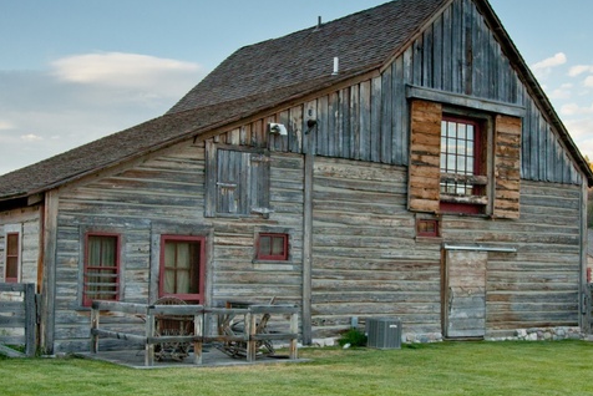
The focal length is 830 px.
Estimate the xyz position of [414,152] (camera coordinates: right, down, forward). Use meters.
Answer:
(2.92, -1.12, 20.44)

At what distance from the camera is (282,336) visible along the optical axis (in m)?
14.9

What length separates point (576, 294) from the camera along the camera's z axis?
2362cm

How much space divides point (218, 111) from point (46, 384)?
11.5m

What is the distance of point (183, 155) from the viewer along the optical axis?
1716 centimetres

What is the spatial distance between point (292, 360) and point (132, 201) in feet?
15.0

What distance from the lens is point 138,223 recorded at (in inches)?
654

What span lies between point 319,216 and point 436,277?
3.93 m

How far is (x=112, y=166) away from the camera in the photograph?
1605cm

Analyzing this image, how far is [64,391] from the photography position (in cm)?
1067

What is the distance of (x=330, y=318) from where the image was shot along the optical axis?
62.2ft

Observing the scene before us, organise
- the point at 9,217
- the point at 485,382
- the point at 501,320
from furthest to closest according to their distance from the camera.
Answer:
the point at 501,320 → the point at 9,217 → the point at 485,382

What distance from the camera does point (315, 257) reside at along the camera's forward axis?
61.8 ft

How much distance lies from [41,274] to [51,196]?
1501 millimetres

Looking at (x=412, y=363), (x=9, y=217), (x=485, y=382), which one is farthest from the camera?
(x=9, y=217)

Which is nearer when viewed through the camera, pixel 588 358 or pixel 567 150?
pixel 588 358

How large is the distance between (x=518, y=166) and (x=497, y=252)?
249 centimetres

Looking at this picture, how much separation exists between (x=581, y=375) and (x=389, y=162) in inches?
312

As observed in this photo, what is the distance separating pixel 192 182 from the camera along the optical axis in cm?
1722

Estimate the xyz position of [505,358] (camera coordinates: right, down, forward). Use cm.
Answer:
(434, 332, 1684)

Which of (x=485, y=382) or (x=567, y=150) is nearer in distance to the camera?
(x=485, y=382)

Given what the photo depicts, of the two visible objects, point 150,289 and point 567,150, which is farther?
point 567,150

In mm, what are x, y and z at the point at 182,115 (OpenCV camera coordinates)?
(-3442, -2495, 25371)
